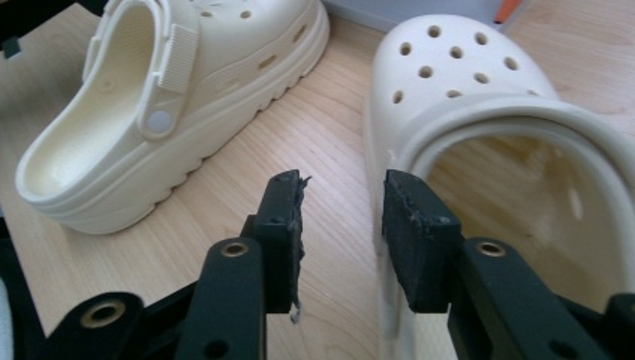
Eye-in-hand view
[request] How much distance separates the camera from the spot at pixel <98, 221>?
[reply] 21.8 centimetres
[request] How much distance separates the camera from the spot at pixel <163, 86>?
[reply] 19.3 centimetres
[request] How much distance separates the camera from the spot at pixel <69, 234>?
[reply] 24.6 centimetres
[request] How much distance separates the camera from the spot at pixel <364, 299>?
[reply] 17.8 centimetres
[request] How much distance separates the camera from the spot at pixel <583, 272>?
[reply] 14.6 centimetres
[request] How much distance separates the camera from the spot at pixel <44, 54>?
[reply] 39.2 centimetres
